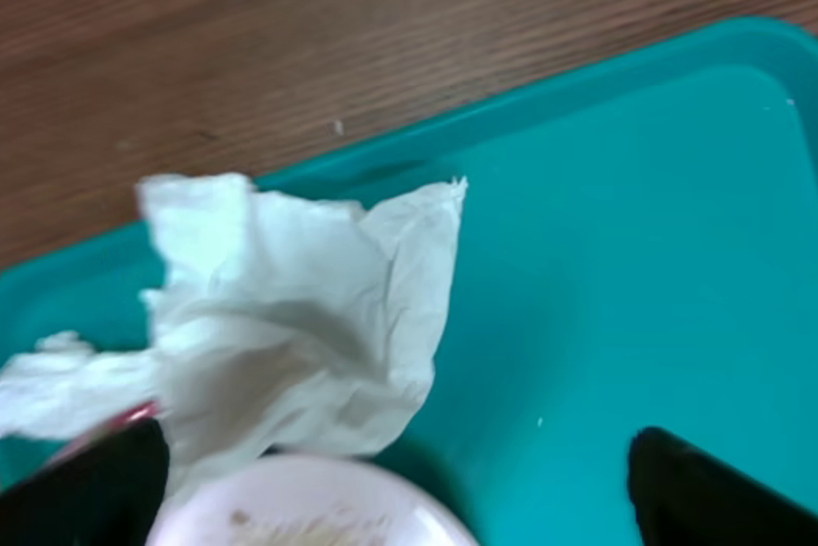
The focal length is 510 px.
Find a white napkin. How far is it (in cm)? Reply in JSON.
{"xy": [297, 310], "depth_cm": 22.1}
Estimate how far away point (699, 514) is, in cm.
7.4
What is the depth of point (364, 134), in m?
0.230
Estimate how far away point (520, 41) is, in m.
0.226
